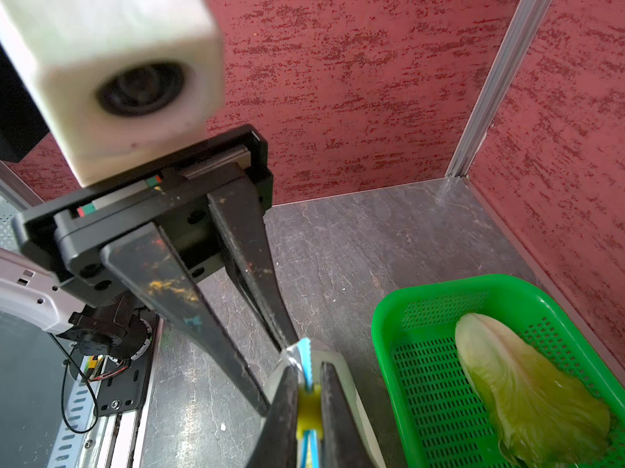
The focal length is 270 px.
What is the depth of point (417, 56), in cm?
50.4
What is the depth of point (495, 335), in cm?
36.1
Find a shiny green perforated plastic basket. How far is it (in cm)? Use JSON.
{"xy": [448, 437], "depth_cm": 36.3}
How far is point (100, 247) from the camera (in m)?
0.098
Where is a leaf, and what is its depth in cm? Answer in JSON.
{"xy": [551, 422], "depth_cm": 29.3}
